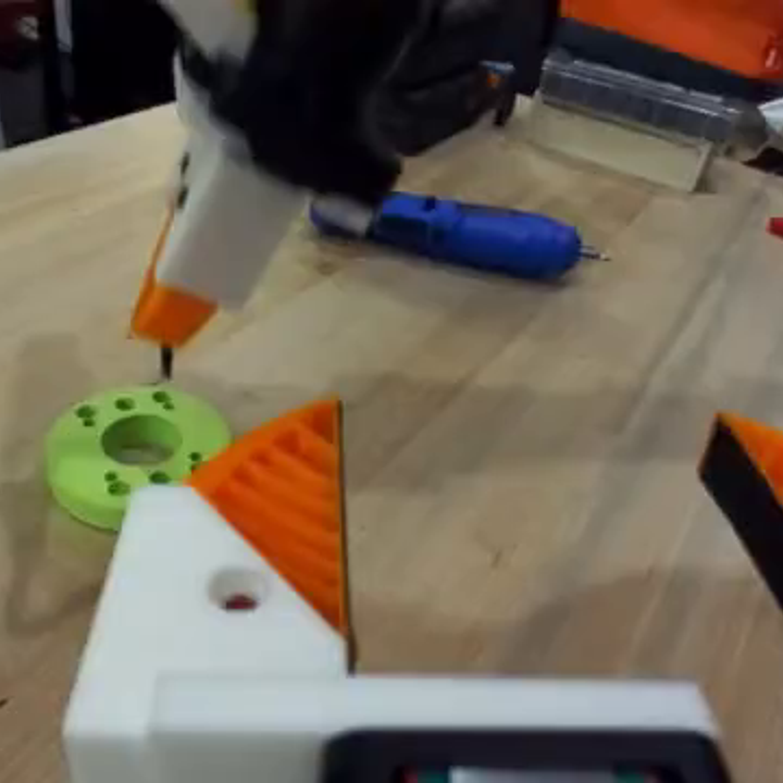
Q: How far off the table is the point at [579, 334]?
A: about 0.0 inches
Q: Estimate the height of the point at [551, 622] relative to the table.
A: about 0.0 inches
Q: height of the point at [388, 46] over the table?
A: about 8.7 inches
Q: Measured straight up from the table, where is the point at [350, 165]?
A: about 7.3 inches
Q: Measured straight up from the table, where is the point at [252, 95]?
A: about 8.1 inches
